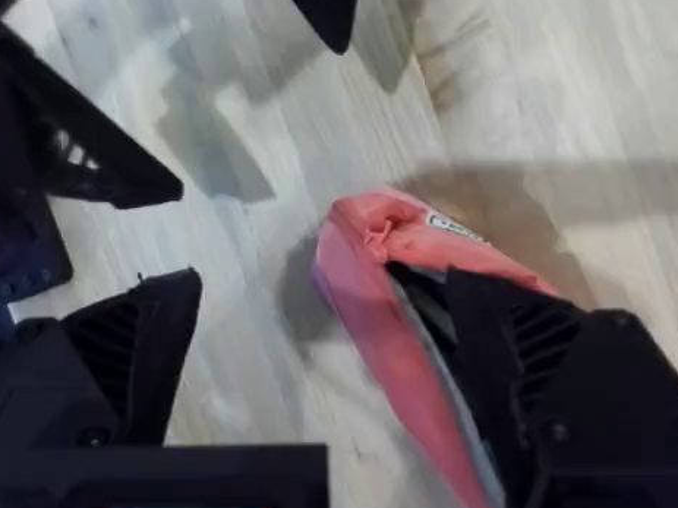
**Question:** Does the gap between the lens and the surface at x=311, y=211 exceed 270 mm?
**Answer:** Yes

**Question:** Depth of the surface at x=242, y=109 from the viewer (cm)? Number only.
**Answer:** 35.4

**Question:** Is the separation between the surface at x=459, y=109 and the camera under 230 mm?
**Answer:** No

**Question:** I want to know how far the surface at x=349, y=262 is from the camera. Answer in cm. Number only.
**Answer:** 27.7

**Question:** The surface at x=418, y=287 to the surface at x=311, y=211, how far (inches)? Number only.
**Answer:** 4.8

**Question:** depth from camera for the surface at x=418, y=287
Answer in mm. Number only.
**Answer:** 253

